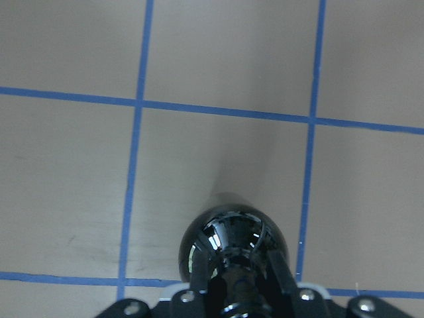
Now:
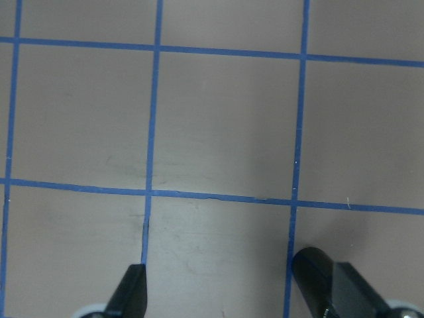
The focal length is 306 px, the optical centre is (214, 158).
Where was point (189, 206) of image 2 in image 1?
hidden
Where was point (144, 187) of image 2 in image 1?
[115, 276]
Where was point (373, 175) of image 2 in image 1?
[384, 257]
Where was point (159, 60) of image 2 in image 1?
[141, 118]
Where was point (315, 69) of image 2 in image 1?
[323, 134]
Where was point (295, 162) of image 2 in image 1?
[300, 243]
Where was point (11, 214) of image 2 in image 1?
out of view
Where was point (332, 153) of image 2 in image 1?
[341, 232]
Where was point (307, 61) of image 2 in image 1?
[316, 125]
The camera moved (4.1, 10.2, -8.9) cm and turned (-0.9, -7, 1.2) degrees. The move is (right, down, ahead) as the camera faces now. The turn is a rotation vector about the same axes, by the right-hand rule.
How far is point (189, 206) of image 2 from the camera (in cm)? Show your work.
Same point in image 1: hidden, so can't triangulate
Depth by eye ≈ 50.8 cm
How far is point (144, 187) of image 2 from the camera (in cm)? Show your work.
Same point in image 1: (115, 276)
Lens distortion: small
Without the rotation = (115, 276) rotated by (0.9, 7, -1.2) degrees = (158, 269)
Disparity in y = 269 − 187 = 82 px
Pixels from centre = 269 − 158 = 111 px
Depth = (focal length × move down − pixels from centre × move ahead) / disparity = (306 × 10.2 − 111 × (-8.9)) / 82 = (3121.2 − (-987.9)) / 82 = 4109.1 / 82 = 50.1 cm
